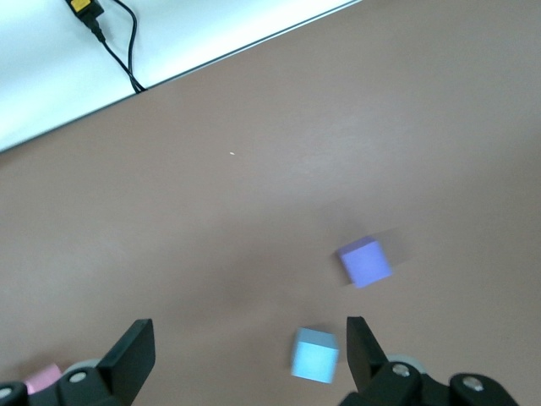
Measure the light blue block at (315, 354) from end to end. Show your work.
True size ≈ 7.9 cm
Opposite edges: (310, 379), (320, 331)
Apparent size = √((320 − 310)² + (379 − 331)²) = 49 px
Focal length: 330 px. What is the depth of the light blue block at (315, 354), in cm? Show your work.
Distance = focal length × true size / apparent size = 330 × 7.9 / 49 = 53.2 cm
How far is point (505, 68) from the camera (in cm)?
55.3
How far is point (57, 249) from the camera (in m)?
0.61
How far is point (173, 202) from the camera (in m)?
0.59
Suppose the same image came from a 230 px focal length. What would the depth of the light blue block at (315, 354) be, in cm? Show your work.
Distance = focal length × true size / apparent size = 230 × 7.9 / 49 = 37.1 cm
